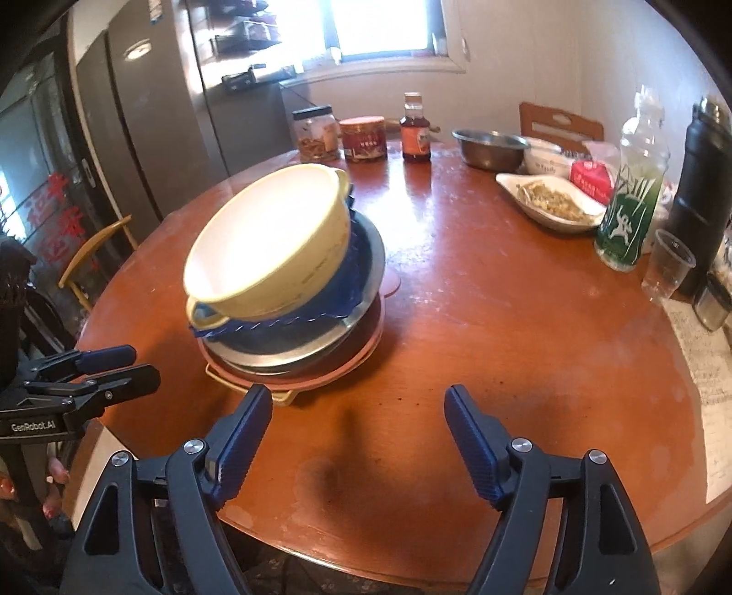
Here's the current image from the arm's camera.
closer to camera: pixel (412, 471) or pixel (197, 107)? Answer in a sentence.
It looks like pixel (412, 471) is nearer.
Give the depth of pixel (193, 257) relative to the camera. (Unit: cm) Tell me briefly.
Estimated at 16.2 centimeters.
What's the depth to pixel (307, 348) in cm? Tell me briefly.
Roughly 15.5 centimeters.
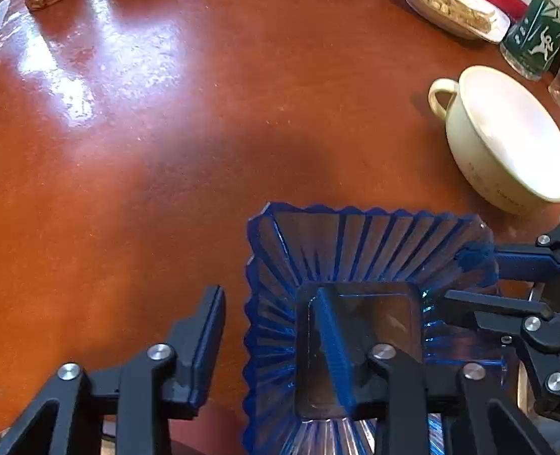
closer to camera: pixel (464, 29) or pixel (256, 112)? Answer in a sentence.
It looks like pixel (256, 112) is nearer.
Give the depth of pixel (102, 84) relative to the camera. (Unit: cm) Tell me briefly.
Estimated at 18.8 centimeters.
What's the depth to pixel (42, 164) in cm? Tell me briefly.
Roughly 16.1 centimeters.
